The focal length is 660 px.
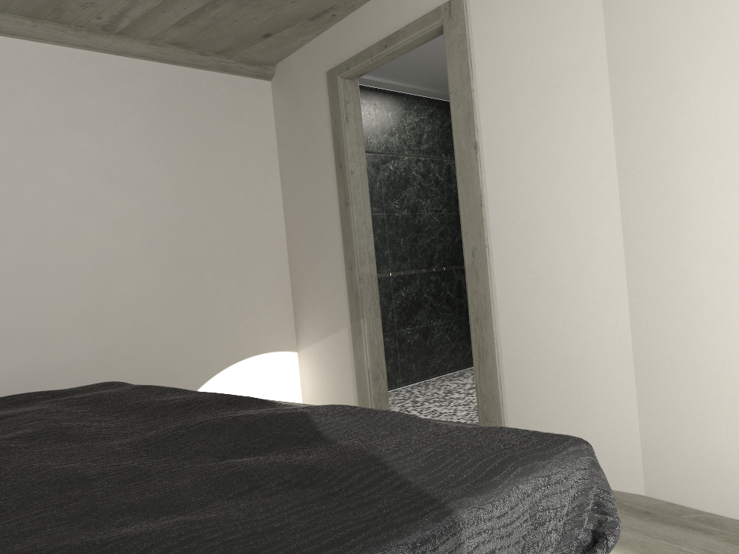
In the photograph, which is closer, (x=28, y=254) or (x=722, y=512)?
(x=722, y=512)

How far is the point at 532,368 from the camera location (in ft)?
10.7

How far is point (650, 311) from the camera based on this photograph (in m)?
2.73

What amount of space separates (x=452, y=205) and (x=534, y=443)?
5734mm

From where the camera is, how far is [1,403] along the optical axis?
2.50 metres

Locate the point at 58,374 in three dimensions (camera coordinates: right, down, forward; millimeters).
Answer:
(-1860, 588, 4335)

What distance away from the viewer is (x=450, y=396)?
553cm

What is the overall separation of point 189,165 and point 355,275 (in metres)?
1.47

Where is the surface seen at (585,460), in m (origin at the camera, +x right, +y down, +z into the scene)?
(0.39, 0.34, 1.17)

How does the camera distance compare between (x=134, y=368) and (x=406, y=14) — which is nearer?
(x=406, y=14)

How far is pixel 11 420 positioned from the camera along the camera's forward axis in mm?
2086

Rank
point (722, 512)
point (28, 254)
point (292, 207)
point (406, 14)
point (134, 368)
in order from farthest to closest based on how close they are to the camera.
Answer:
point (292, 207) > point (134, 368) > point (28, 254) > point (406, 14) > point (722, 512)

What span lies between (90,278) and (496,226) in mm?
2660

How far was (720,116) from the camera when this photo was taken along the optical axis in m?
2.39

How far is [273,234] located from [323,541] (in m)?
4.60

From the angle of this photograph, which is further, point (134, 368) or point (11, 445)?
point (134, 368)

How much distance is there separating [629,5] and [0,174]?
11.8ft

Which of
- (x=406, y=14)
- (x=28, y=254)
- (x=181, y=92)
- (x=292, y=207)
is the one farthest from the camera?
(x=292, y=207)

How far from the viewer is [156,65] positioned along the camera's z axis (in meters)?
4.84

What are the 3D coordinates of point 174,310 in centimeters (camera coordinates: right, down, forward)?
(-133, 23, 483)

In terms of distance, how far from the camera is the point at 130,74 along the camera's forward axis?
4717 mm

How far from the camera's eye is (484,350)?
11.4ft

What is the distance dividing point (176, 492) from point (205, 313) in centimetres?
388
